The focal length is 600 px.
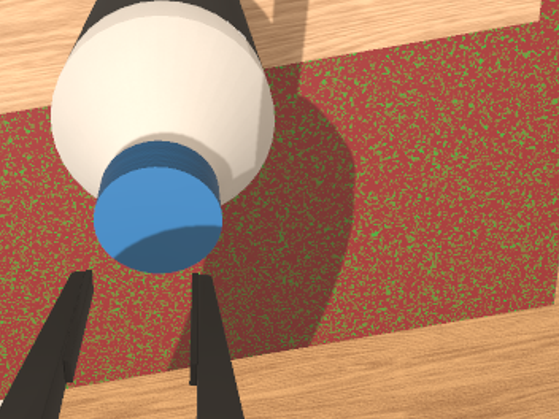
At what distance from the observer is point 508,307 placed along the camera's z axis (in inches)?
16.50

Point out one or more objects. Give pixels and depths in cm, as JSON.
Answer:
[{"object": "bottle", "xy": [164, 103], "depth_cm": 15.0}]

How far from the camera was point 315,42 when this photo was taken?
0.297 meters

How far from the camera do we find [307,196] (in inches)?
13.75

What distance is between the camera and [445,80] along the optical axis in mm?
322

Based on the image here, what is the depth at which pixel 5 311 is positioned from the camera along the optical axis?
365 mm

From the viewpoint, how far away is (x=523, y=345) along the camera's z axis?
152.7 centimetres

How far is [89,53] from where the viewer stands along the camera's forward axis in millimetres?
161
